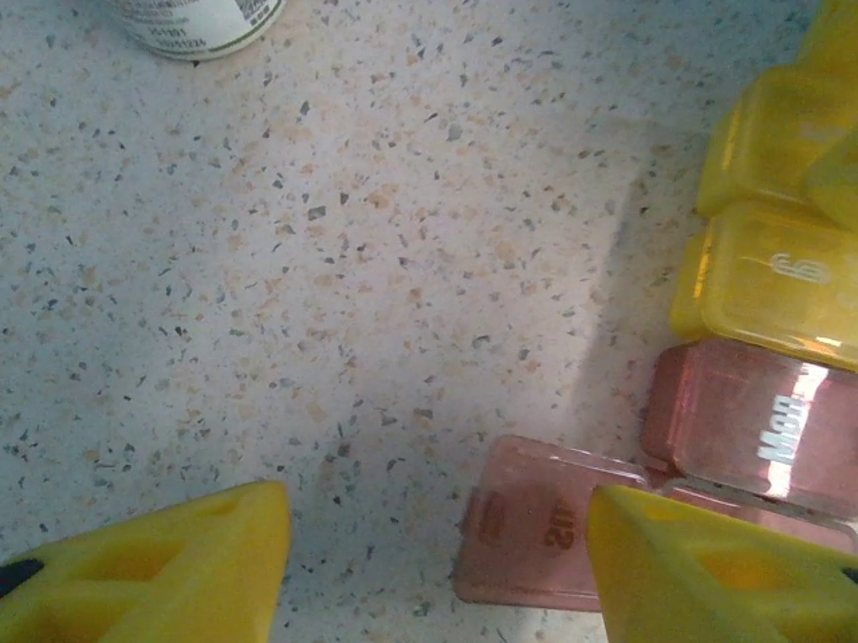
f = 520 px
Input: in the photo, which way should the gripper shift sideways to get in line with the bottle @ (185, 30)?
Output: Left
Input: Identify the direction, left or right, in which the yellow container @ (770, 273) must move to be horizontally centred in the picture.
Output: Left
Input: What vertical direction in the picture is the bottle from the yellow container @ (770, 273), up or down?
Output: Up
